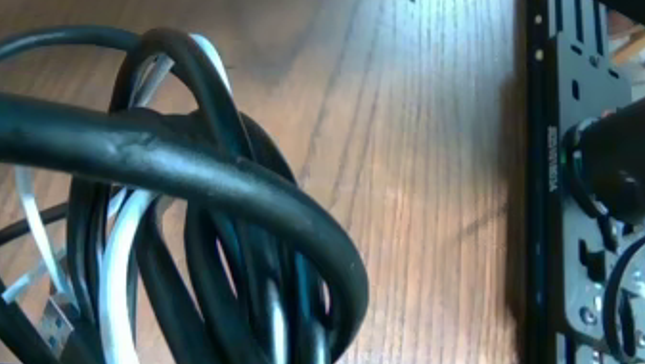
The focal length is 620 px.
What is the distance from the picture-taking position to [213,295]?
7.5 centimetres

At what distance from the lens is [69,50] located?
258 mm

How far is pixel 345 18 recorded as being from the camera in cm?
35.6

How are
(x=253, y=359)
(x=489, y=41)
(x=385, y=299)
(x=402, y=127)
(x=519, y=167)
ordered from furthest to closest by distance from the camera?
(x=489, y=41) → (x=519, y=167) → (x=402, y=127) → (x=385, y=299) → (x=253, y=359)

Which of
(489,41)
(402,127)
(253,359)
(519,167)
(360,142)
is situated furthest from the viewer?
(489,41)

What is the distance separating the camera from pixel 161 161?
0.156ft

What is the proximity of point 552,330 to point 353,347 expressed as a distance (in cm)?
11.5

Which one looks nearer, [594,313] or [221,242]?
[221,242]

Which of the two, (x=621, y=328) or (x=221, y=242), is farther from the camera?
(x=621, y=328)

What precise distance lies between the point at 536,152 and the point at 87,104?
0.874 feet

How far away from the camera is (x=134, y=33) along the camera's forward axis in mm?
264

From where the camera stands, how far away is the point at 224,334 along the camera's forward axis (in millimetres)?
72

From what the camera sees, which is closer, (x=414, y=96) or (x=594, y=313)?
(x=594, y=313)

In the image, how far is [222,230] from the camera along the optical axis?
0.076m

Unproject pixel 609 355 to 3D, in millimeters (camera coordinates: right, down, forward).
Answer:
(148, 90, 332)

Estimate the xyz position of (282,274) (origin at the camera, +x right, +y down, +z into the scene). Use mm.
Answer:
(-5, 12, 80)

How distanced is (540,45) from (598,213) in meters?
0.130

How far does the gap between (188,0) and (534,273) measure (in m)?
0.235

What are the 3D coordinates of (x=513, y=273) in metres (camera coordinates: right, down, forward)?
(0.105, 0.050, 0.352)

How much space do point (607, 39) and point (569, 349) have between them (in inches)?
8.65

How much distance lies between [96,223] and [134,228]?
0.012 meters

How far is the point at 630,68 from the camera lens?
42.3 cm

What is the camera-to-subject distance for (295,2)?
340 mm
